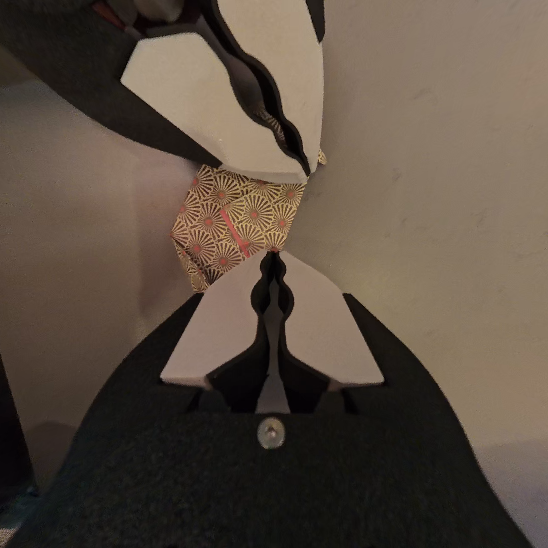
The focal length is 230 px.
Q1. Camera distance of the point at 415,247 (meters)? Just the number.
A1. 0.142

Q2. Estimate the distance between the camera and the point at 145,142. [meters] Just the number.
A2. 0.082

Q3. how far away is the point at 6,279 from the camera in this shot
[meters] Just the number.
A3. 0.151

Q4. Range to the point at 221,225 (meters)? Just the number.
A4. 0.144

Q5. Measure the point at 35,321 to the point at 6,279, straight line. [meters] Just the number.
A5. 0.033

